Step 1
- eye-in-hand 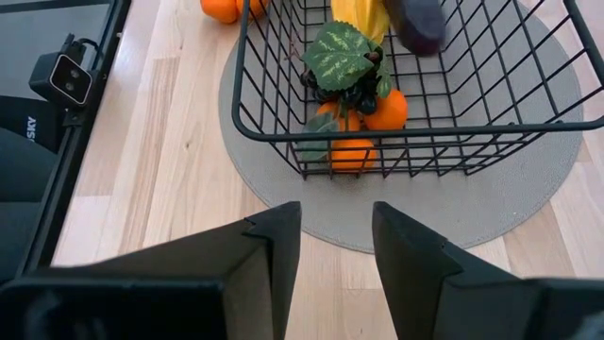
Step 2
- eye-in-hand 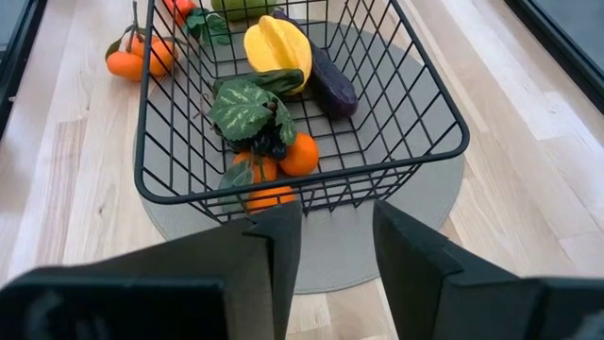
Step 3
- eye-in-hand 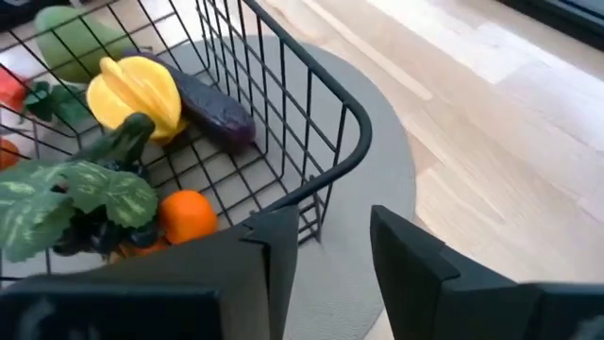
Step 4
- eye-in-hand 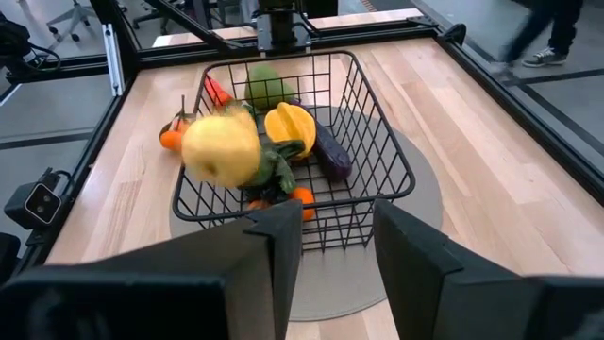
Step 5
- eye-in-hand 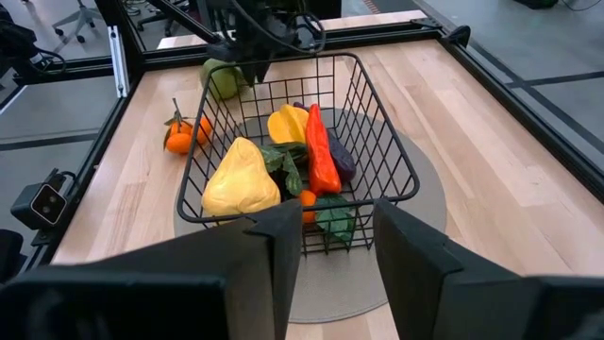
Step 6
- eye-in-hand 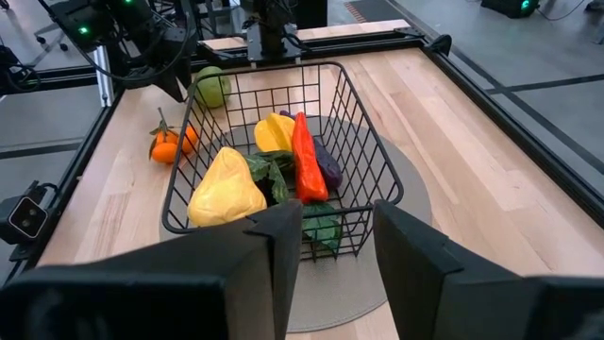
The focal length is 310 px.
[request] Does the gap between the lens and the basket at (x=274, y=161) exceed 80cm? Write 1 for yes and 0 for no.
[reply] 0
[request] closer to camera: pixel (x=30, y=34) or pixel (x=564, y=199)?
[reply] Pixel (x=564, y=199).
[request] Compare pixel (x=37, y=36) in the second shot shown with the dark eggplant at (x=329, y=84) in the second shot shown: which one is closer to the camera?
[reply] The dark eggplant at (x=329, y=84) in the second shot shown.
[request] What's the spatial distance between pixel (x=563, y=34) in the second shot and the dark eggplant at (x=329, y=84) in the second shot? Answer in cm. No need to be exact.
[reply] 35cm.
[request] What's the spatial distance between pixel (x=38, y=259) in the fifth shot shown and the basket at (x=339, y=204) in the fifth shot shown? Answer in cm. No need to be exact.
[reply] 39cm.
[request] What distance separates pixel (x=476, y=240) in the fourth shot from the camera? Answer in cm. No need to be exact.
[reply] 36cm.
